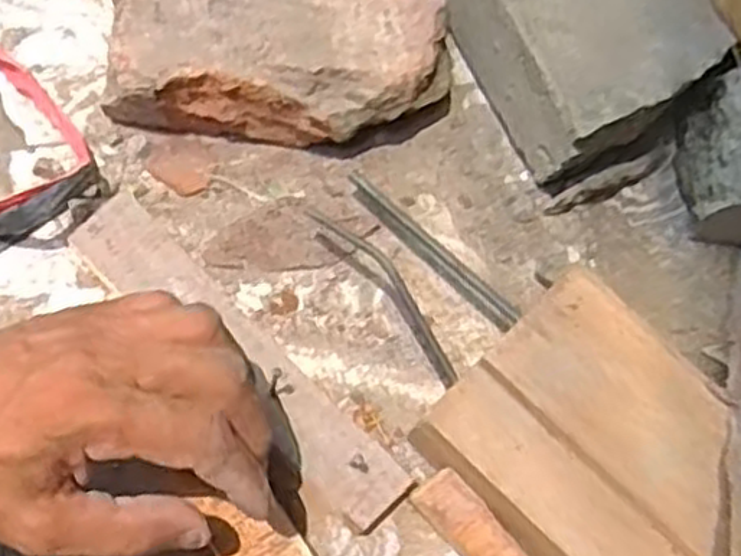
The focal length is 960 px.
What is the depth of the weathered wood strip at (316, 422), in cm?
45.4
